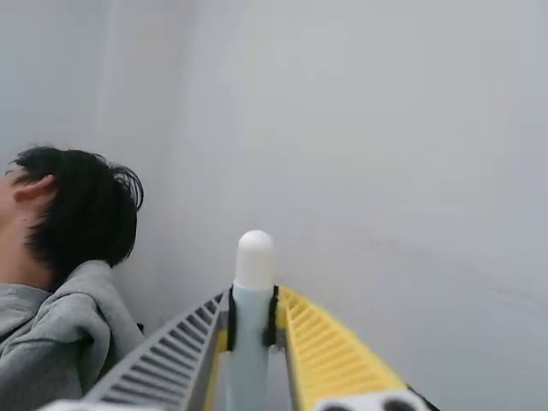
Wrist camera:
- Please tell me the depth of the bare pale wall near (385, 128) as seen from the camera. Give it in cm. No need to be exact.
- approx. 67 centimetres
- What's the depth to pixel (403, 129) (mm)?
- approx. 647 millimetres
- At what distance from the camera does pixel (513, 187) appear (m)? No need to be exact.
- approx. 0.54 metres
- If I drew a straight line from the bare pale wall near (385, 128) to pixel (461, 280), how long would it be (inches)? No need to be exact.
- approx. 11 inches
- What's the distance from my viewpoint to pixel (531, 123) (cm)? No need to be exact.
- approx. 52 centimetres
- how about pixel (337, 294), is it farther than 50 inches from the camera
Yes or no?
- no
